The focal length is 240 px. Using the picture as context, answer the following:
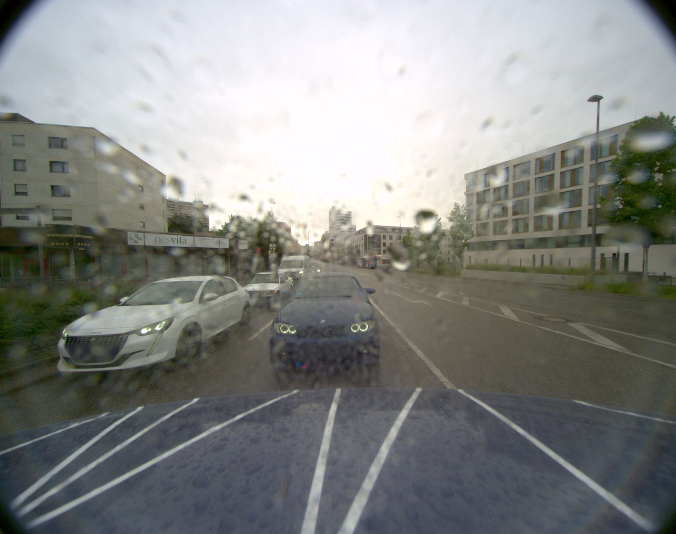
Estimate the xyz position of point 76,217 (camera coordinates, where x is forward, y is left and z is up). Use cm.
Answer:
(2766, 3068, 612)

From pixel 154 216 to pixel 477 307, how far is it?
48023 mm

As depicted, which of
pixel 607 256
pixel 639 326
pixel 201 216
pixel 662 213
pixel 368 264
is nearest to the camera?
pixel 639 326

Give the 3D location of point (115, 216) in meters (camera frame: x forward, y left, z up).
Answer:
(30.52, 28.83, 6.83)

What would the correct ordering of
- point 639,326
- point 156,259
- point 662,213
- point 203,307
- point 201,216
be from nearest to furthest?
point 203,307
point 639,326
point 662,213
point 156,259
point 201,216

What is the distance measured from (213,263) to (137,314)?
775 inches

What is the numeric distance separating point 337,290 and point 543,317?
6.10m

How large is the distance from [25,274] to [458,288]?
26.8m

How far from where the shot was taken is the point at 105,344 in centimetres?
329

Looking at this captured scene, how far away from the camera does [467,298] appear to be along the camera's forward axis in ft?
35.4

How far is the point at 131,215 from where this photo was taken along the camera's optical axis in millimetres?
33630

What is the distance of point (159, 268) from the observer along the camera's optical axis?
17.2 m

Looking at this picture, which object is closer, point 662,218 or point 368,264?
point 662,218

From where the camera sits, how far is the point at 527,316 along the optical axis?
23.4 ft

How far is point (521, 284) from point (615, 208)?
6147mm

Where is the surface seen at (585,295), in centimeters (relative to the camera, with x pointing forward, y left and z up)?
(1111, -1151, -123)

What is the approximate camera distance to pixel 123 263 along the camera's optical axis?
15.5 meters

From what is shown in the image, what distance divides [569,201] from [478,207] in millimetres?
13872

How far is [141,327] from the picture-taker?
3638 millimetres

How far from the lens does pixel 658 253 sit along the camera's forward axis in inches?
1236

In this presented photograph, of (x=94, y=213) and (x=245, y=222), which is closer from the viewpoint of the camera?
(x=94, y=213)

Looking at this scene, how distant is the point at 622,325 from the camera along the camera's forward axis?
5997 mm

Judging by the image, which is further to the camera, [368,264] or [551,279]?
[368,264]
